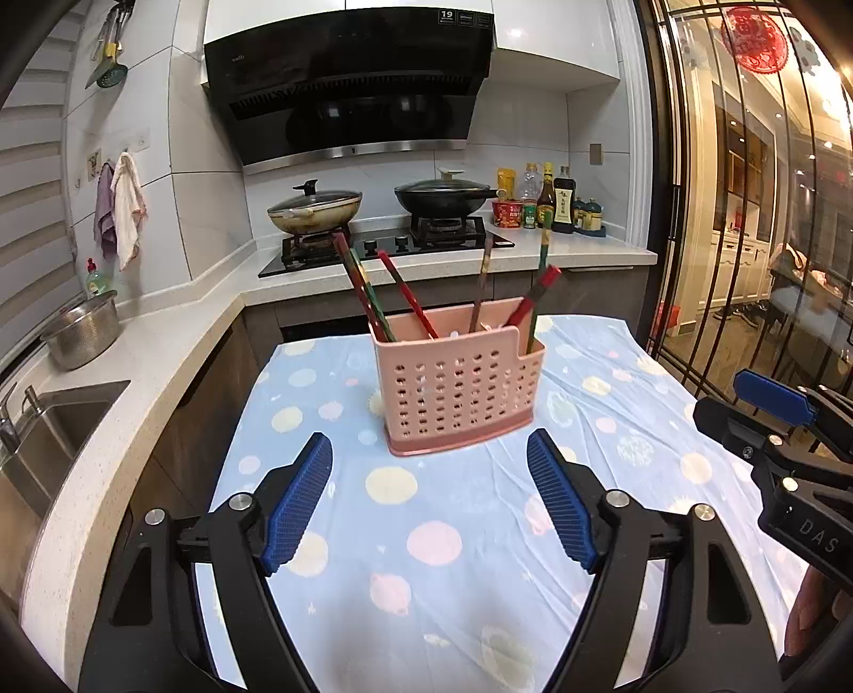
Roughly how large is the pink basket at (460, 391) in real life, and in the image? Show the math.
Real size: about 15.8 cm
Edge pixels: (453, 307), (473, 443)
Size in the image = sqrt((473 - 453)^2 + (443 - 307)^2) = 137 px
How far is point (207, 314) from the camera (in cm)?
62.0
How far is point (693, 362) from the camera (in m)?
0.899
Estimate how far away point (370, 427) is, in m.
0.397
